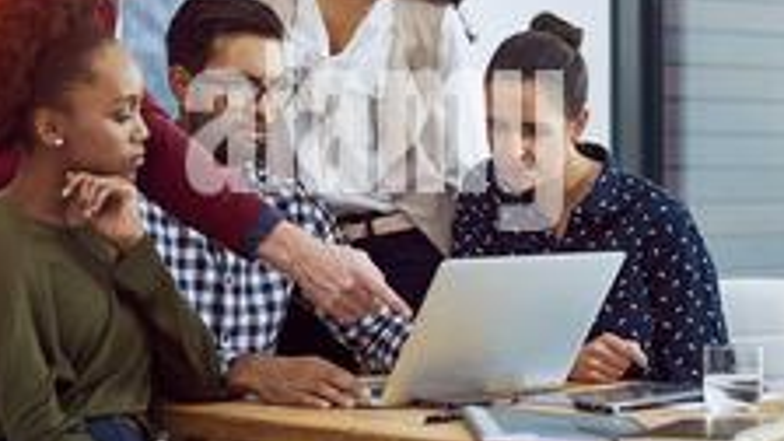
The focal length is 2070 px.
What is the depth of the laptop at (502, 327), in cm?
237.1
